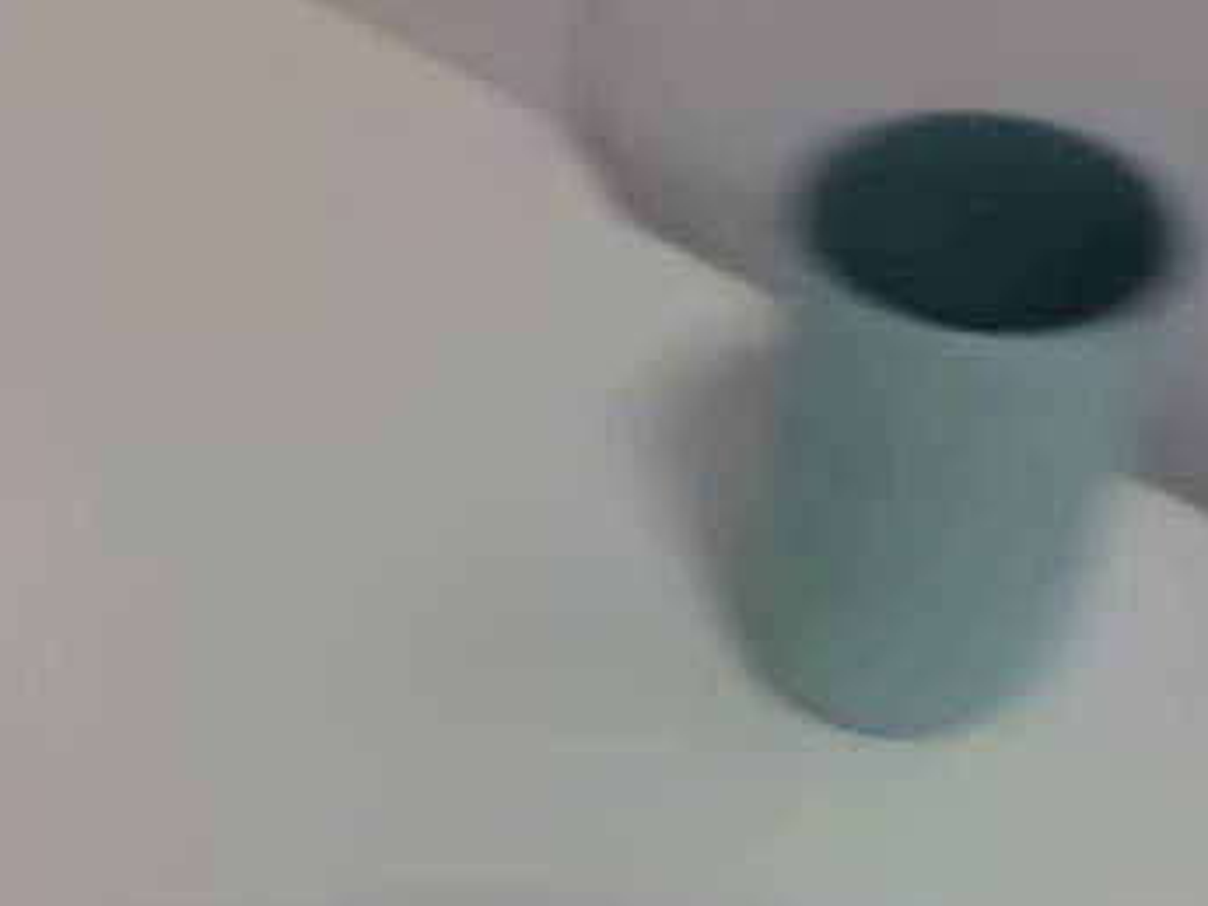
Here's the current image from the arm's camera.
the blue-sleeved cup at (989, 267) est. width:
6.0 cm
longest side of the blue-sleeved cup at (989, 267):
11.8 cm
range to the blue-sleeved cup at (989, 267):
39.7 cm
